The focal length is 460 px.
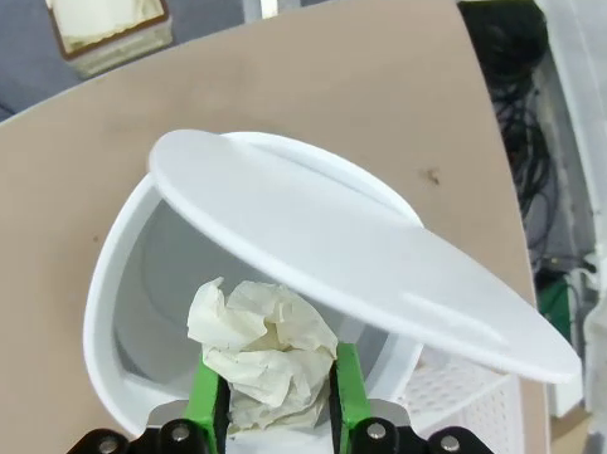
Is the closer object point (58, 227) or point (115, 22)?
point (58, 227)

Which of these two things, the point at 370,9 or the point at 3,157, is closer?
the point at 3,157

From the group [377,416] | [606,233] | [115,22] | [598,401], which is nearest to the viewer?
[377,416]

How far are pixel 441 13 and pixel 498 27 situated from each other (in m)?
1.084

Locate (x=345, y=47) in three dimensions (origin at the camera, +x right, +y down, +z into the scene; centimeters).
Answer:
(3.0, -12.5, 30.1)

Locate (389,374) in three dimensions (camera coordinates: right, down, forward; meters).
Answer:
(0.037, 0.063, 0.187)

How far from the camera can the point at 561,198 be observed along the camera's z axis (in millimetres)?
1438

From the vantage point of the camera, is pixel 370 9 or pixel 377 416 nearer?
pixel 377 416

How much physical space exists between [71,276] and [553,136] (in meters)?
1.545

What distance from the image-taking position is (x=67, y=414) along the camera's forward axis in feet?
0.917

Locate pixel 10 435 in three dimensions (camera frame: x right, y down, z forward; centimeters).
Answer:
(-22.1, 15.6, 26.9)

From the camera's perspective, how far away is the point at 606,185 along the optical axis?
50.17 inches

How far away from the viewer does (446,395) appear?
0.283m

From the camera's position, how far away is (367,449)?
9.1 centimetres

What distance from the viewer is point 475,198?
33.8cm

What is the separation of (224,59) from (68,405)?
10.39 inches

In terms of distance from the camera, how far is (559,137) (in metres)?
1.380

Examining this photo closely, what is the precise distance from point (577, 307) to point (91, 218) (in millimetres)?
1596

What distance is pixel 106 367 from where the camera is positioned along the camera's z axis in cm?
15.4

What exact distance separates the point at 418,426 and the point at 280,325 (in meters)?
0.184

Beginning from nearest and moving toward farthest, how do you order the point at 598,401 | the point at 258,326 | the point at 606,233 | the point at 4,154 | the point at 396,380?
the point at 258,326 < the point at 396,380 < the point at 4,154 < the point at 606,233 < the point at 598,401

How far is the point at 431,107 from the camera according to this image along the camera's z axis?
12.64 inches

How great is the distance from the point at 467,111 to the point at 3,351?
1.264 feet
